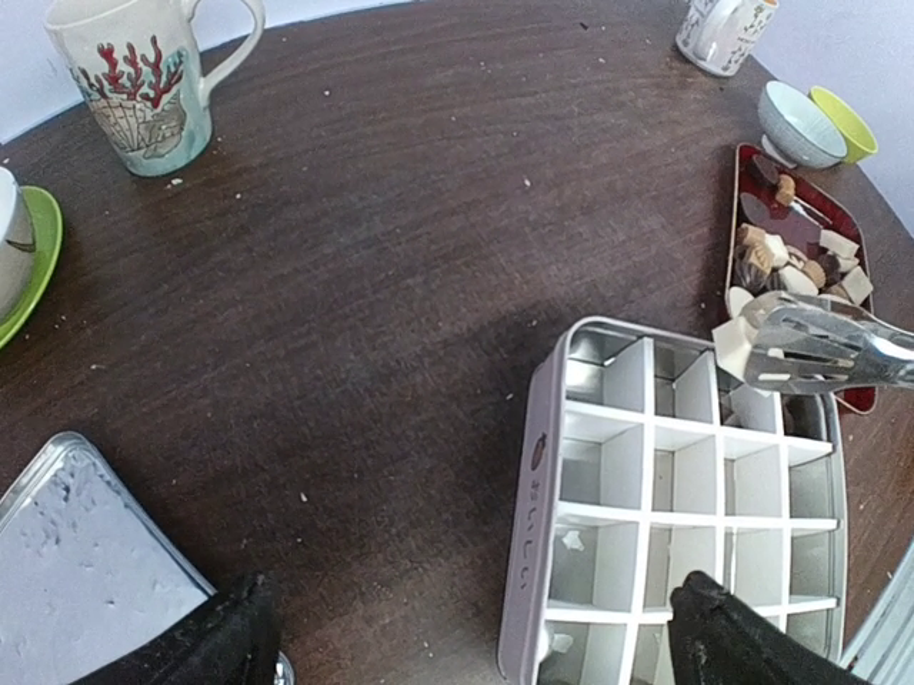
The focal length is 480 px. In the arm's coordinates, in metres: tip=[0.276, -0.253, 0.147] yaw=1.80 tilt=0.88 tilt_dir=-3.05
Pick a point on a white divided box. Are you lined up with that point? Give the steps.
White divided box: pixel (683, 477)
Spot straight below the gripper: (429, 586)
Gap right in the image ≈ 0.134 m
Gap up in the image ≈ 0.052 m
Image right, in the arm's axes = (cos(yaw), sin(yaw)) = (cos(1.80), sin(1.80)) = (-0.227, 0.974)
Image up, in the arm's axes = (-sin(yaw), cos(yaw)) = (-0.974, -0.227)
Move = gap right × image right + gap up × image up = 0.134 × (-0.227, 0.974) + 0.052 × (-0.974, -0.227) = (-0.081, 0.119) m
Target = tip + move = (0.276, -0.253) + (-0.081, 0.119) = (0.195, -0.134) m
Length of the move = √((-0.081)² + 0.119²) = 0.144 m
Lined up (within 0.02 m)? 0.144 ≥ 0.02, so no
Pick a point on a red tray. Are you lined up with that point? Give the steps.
Red tray: pixel (786, 221)
Spot straight below the gripper: (429, 586)
Gap right in the image ≈ 0.313 m
Gap up in the image ≈ 0.280 m
Image right, in the arm's axes = (cos(yaw), sin(yaw)) = (cos(1.80), sin(1.80)) = (-0.227, 0.974)
Image up, in the arm's axes = (-sin(yaw), cos(yaw)) = (-0.974, -0.227)
Move = gap right × image right + gap up × image up = 0.313 × (-0.227, 0.974) + 0.280 × (-0.974, -0.227) = (-0.344, 0.241) m
Target = tip + move = (0.276, -0.253) + (-0.344, 0.241) = (-0.068, -0.012) m
Length of the move = √((-0.344)² + 0.241²) = 0.420 m
Lined up (within 0.02 m)? 0.420 ≥ 0.02, so no
